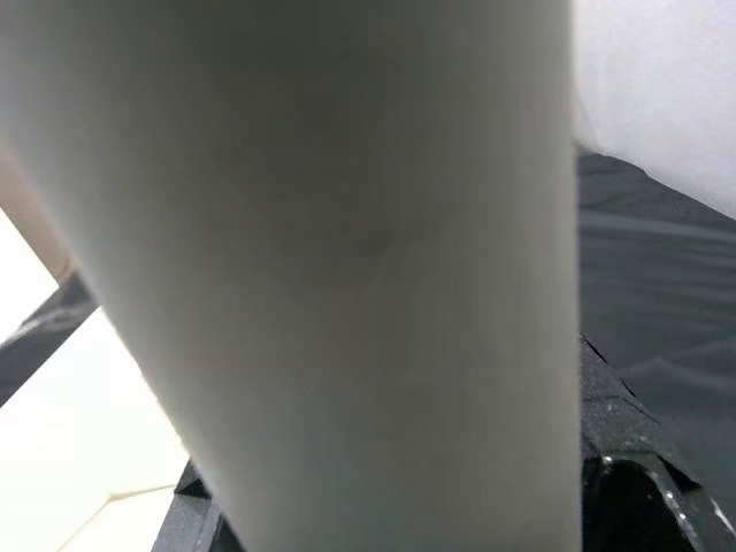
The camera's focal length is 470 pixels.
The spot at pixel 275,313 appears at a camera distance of 5 cm.
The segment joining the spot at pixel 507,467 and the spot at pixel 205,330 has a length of 4 cm.
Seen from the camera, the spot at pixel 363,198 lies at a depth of 5 cm.
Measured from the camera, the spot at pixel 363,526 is 6 cm away.
